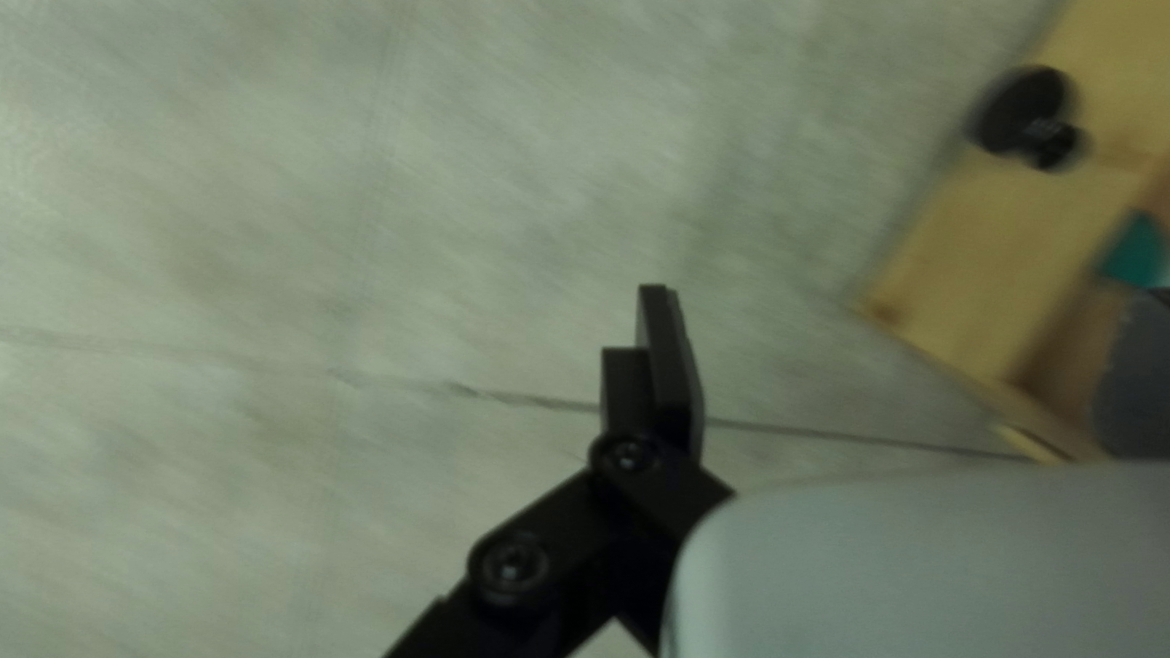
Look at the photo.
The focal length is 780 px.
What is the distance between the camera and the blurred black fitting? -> 24.0 cm
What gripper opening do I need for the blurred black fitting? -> 3.1 cm
